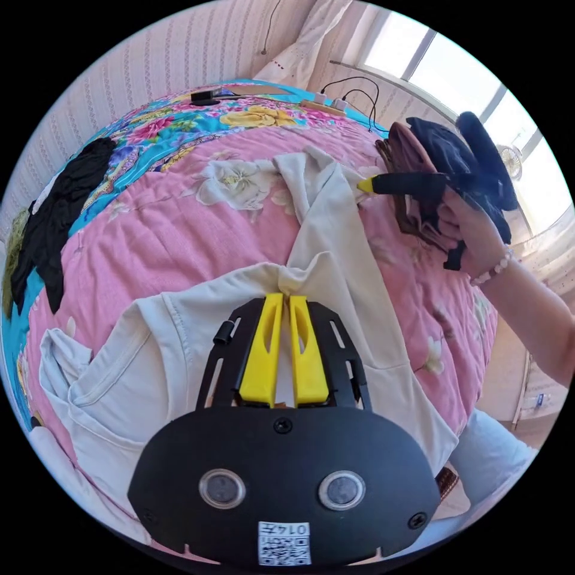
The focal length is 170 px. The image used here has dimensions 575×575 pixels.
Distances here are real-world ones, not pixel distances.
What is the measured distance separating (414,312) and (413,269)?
84mm

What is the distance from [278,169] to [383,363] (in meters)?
0.326

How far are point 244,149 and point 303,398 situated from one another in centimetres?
39.4

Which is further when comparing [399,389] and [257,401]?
[399,389]

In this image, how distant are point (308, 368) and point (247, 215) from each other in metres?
0.205

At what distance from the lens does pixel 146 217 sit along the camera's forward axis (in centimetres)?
17.7

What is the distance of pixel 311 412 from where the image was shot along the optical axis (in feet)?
0.165

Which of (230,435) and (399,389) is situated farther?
(399,389)

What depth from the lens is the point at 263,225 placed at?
0.210 meters

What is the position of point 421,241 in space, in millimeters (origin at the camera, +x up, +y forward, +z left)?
(114, 292, -287)

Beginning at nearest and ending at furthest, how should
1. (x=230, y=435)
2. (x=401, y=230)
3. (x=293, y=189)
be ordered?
1. (x=230, y=435)
2. (x=293, y=189)
3. (x=401, y=230)

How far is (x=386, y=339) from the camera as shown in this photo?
0.192m

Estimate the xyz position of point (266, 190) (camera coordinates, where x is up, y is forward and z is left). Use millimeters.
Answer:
(156, 225, 34)

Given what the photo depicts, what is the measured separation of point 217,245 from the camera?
190mm

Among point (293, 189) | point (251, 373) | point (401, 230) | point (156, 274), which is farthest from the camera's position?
point (401, 230)

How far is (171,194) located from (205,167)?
0.076 meters

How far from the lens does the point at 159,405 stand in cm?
12.9

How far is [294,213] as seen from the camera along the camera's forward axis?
0.735ft

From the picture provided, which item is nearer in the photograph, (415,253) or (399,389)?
(399,389)

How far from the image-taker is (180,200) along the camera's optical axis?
0.194 meters

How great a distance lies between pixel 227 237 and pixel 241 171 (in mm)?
135

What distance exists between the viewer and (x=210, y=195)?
204 millimetres

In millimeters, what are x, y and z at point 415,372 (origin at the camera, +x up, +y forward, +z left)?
(-111, 186, -180)
